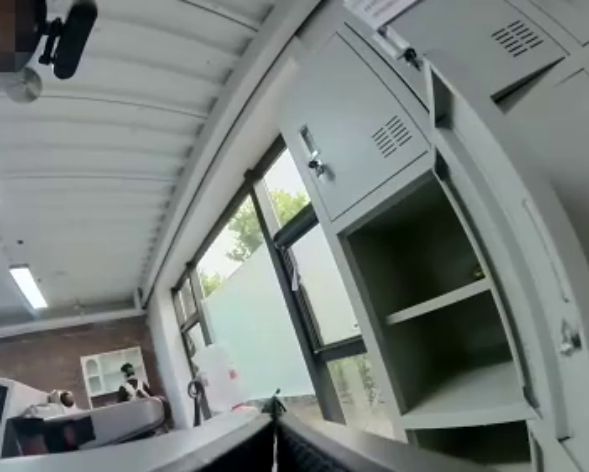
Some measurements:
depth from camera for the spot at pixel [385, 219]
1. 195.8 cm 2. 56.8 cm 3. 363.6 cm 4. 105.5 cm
2
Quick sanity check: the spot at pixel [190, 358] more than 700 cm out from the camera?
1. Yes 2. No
2
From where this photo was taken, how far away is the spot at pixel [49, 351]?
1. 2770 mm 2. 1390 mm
1
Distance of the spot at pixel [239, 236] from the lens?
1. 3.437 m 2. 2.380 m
2
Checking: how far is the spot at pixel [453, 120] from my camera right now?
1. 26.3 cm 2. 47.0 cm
1
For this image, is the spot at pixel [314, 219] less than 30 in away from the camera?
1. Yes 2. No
2
